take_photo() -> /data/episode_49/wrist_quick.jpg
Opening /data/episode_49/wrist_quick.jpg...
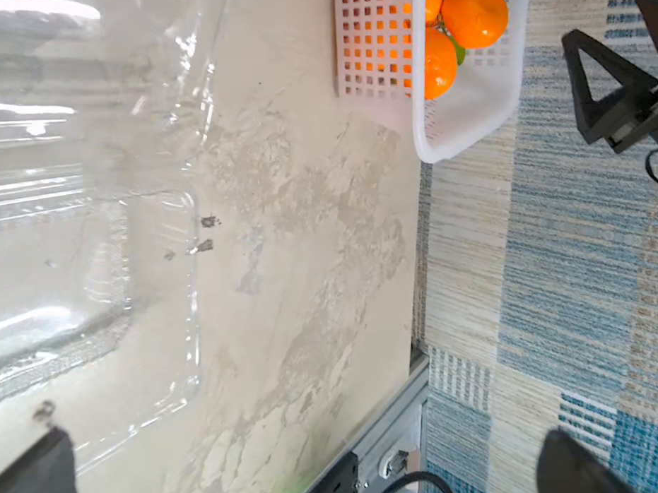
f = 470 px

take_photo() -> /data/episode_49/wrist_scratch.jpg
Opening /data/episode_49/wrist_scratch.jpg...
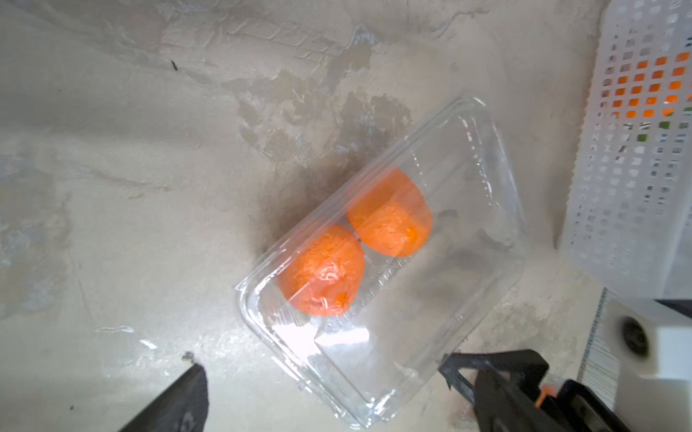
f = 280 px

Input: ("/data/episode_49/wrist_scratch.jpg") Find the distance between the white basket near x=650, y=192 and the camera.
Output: Somewhere near 10.8 inches.
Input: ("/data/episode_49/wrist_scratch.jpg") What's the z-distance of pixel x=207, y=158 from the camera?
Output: 6.3 inches.
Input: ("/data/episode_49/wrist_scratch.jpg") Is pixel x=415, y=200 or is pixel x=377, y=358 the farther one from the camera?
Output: Pixel x=377, y=358 lies farther out.
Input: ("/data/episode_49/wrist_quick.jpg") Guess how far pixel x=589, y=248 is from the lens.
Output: Estimated at 22.8 inches.
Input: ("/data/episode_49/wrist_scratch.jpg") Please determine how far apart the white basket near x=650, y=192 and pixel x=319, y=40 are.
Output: That's roughly 13.2 inches.
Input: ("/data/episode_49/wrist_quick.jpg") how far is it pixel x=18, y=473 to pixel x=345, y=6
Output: Estimated: 15.4 inches.
